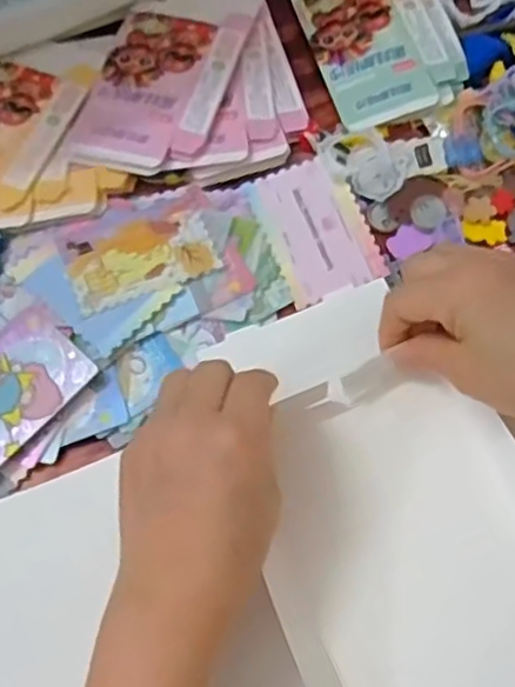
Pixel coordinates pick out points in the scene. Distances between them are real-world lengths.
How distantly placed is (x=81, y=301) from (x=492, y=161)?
0.269 m

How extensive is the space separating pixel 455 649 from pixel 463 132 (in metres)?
0.329

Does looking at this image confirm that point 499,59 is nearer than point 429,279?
No

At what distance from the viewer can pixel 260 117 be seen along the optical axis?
1.663ft

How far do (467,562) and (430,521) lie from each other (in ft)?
0.096

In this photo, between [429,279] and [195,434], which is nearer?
[195,434]

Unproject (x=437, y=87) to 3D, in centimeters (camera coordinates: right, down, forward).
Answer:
(12.1, -16.5, 49.7)

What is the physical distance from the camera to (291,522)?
1.271 ft

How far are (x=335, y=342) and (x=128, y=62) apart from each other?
0.233 metres

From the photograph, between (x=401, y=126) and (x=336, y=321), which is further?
(x=401, y=126)

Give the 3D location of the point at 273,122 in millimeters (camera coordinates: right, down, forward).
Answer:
(14, -139, 505)

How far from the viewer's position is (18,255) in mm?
485

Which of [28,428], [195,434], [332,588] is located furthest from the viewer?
[28,428]

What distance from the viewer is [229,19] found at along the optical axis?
1.769 ft

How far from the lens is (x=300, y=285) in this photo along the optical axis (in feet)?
1.505

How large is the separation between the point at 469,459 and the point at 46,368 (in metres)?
0.245

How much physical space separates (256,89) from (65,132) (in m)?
0.125

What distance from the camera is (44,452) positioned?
43.0 centimetres

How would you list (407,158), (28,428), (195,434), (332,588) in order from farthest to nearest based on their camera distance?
(407,158) > (28,428) > (332,588) > (195,434)

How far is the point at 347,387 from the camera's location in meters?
0.432

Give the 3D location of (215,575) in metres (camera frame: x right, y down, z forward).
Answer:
(-0.018, 0.101, 0.311)

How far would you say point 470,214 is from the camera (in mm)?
461

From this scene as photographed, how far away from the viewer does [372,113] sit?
1.627 feet
